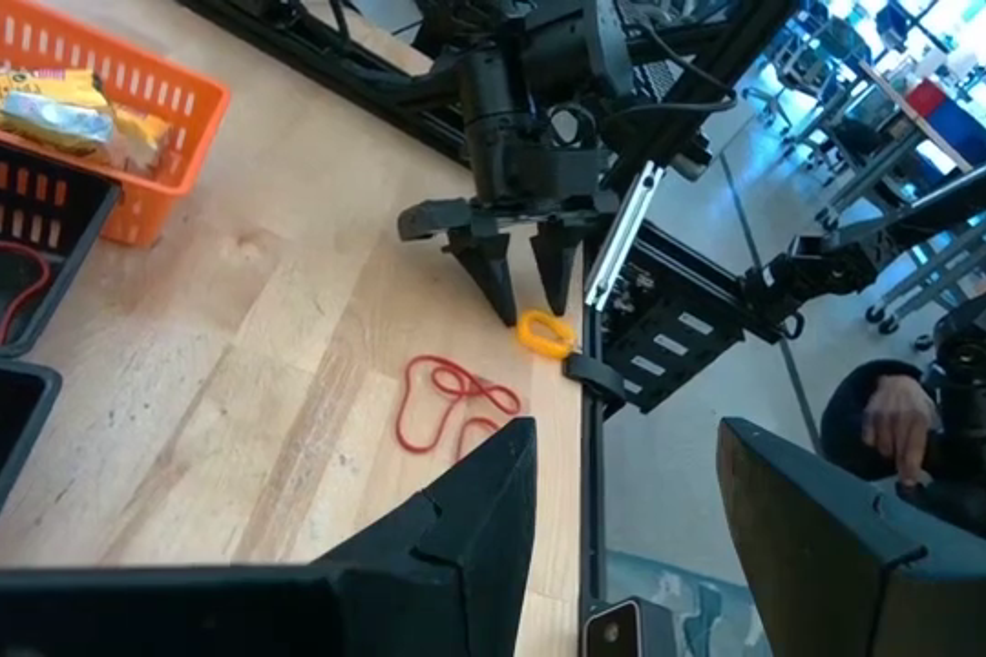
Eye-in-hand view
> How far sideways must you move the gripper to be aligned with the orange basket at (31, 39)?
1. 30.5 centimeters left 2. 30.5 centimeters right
1
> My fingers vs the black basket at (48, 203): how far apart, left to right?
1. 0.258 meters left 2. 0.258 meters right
1
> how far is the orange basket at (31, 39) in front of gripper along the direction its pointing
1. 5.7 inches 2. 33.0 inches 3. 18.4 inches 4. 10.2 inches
4
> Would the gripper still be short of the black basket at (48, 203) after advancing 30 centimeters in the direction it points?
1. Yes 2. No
2
